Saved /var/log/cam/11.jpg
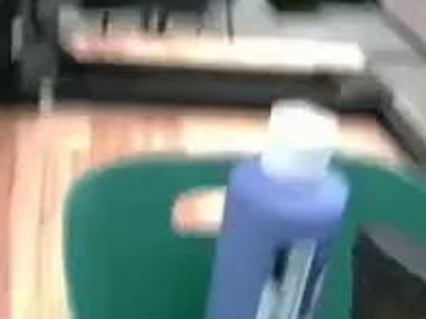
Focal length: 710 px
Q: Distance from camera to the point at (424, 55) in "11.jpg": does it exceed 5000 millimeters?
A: No.
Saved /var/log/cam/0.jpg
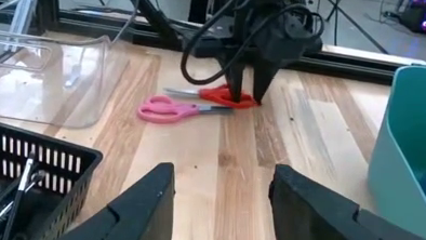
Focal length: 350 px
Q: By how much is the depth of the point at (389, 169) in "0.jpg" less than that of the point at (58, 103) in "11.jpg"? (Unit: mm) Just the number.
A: 303
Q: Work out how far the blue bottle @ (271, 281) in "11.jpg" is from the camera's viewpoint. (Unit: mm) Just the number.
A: 307
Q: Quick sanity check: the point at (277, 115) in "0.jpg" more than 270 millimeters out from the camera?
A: Yes.
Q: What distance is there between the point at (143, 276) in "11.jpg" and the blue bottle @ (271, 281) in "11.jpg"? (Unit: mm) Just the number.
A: 85
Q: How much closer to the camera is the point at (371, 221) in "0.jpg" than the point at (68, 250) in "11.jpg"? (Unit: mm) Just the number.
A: 233
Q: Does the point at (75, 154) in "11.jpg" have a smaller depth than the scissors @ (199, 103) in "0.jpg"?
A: No.
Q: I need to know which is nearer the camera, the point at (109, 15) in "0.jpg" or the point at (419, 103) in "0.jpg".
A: point at (419, 103) in "0.jpg"
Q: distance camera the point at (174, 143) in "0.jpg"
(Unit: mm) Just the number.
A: 391
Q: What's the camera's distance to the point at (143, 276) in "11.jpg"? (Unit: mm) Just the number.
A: 366
